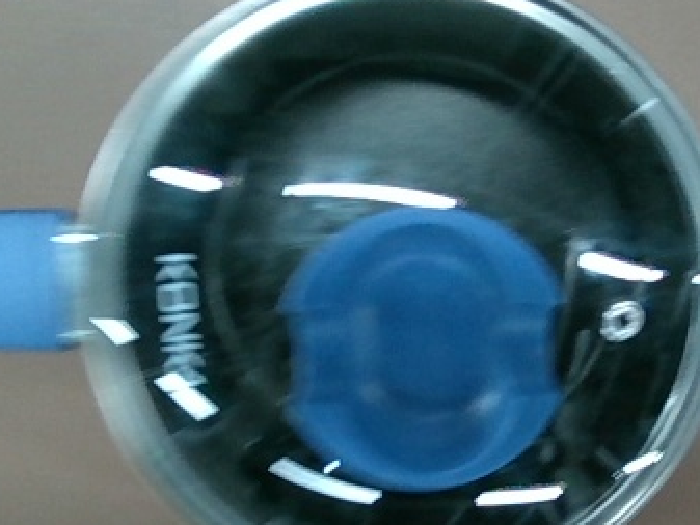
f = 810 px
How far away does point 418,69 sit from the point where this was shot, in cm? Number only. 24.6
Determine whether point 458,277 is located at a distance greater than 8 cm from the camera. yes
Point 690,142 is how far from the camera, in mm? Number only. 214
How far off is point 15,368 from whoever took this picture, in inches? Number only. 12.2
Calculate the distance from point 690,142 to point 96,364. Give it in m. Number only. 0.173
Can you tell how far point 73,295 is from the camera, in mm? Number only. 230
